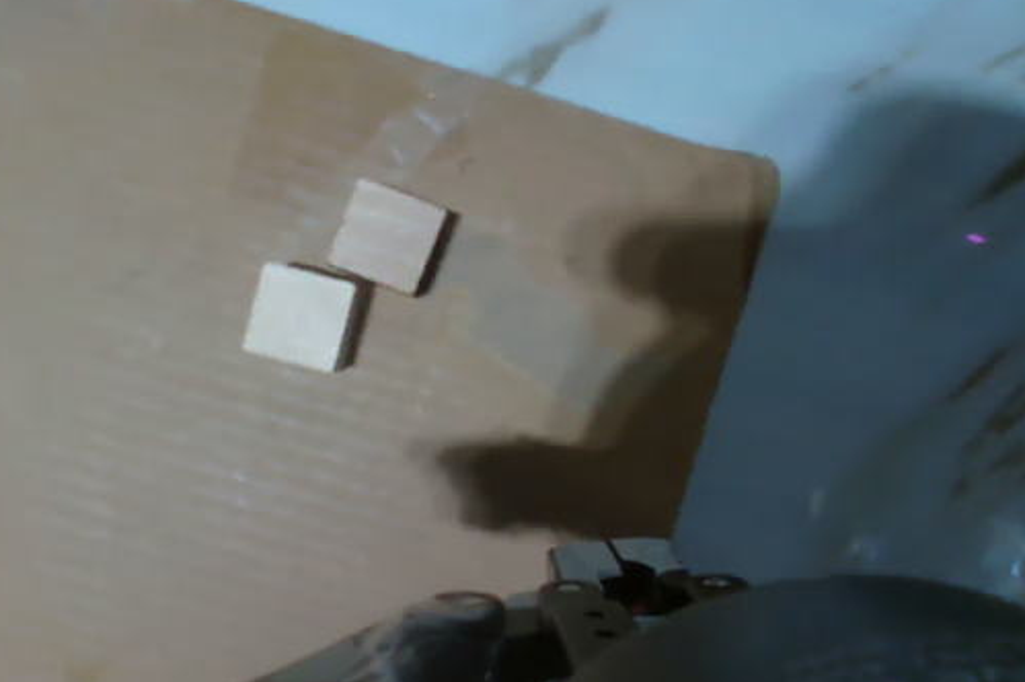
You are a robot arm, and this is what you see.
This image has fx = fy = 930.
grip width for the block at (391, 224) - 3 centimetres
